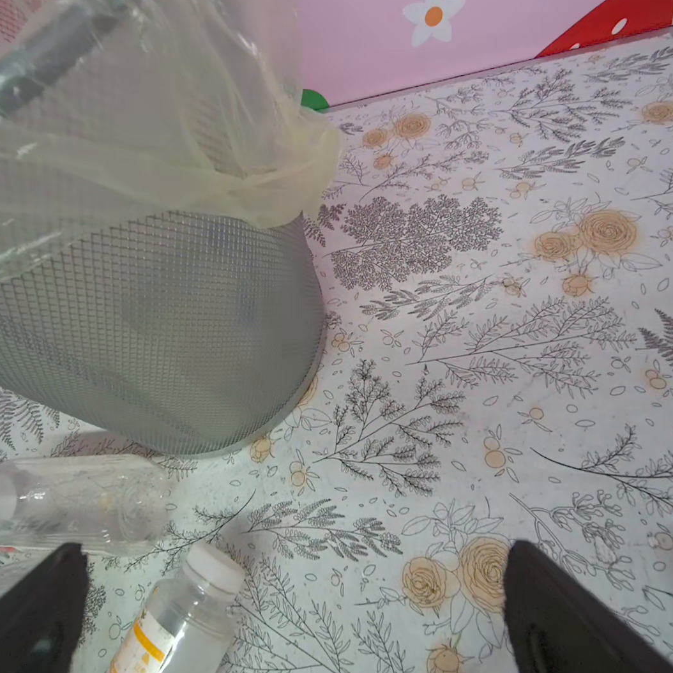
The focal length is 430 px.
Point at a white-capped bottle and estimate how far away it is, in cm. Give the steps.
Position in the image: (181, 635)
Edges: (134, 623), (216, 672)
Size in pixels = sqrt((216 - 134)^2 + (672 - 623)^2) = 96 px
Physical size: about 5.7 cm
Depth = focal length * physical size / size in pixels = 430 * 5.7 / 96 = 25.5 cm
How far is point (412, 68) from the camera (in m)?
0.519
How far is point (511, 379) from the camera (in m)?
0.319
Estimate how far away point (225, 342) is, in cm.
25.0
